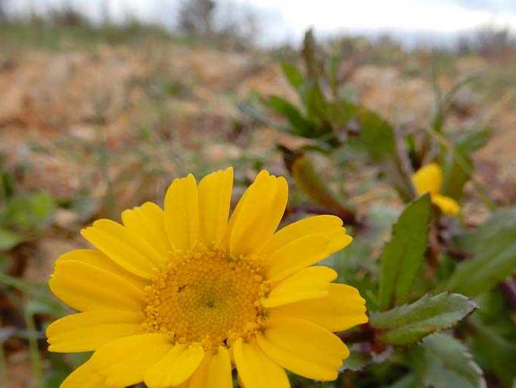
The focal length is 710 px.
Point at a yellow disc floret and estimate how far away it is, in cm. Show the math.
Location: (206, 297)
Opposite edges: (146, 302), (266, 294)
Span in pixels = sqrt((266 - 146)**2 + (302 - 294)**2) = 120 px
Actual span ~ 1.5 cm
Depth = focal length * actual span / span in pixels = 710 * 1.5 / 120 = 8.9 cm
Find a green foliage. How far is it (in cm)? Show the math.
Location: (404, 253)
Opposite edges: (384, 308), (422, 196)
Span in pixels = sqrt((422 - 384)**2 + (308 - 196)**2) = 118 px
Actual span ~ 1.7 cm
Depth = focal length * actual span / span in pixels = 710 * 1.7 / 118 = 10.2 cm
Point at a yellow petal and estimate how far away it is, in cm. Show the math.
Location: (328, 308)
Opposite edges: (269, 313), (364, 306)
Span in pixels = sqrt((364 - 269)**2 + (313 - 306)**2) = 95 px
Actual span ~ 1.1 cm
Depth = focal length * actual span / span in pixels = 710 * 1.1 / 95 = 8.2 cm
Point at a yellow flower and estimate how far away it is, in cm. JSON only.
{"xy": [201, 308], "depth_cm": 9.2}
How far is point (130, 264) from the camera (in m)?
0.090
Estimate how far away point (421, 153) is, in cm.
14.0
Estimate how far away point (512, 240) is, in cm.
11.3
